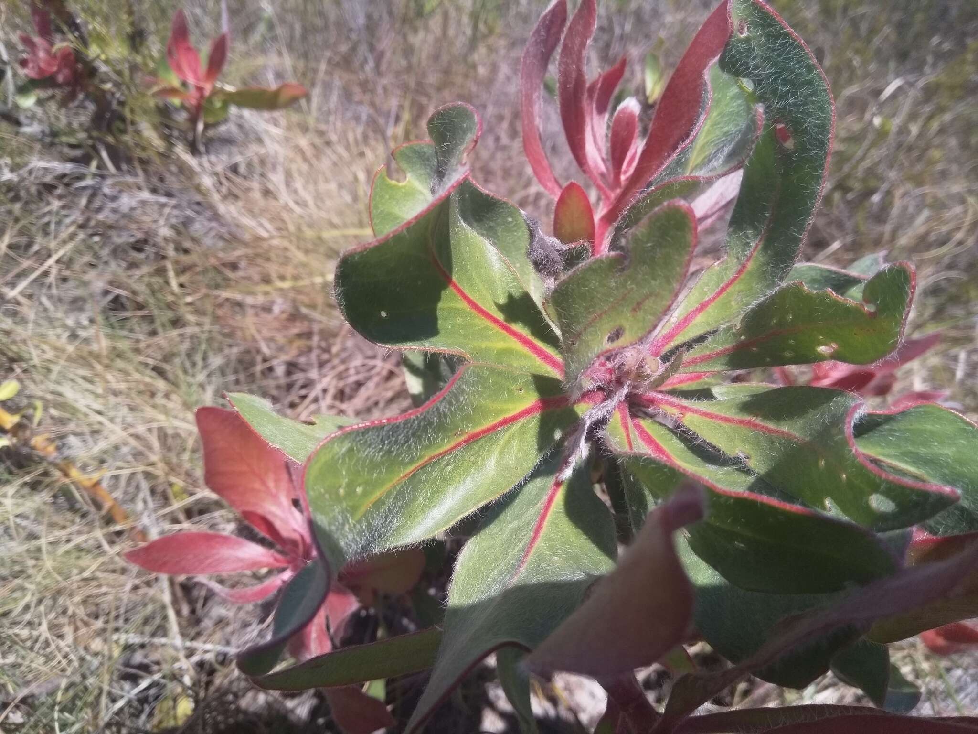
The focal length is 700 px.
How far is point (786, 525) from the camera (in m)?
0.25
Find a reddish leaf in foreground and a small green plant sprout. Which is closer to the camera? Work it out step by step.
Reddish leaf in foreground: at (631, 604), depth ≈ 20.4 cm
Small green plant sprout: at (205, 82), depth ≈ 71.7 cm
Compare the depths: 20.4 < 71.7
Closer to the camera: reddish leaf in foreground
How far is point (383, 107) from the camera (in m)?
0.94
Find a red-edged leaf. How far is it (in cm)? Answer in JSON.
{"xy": [813, 451], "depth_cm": 29.1}
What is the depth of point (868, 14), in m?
1.03
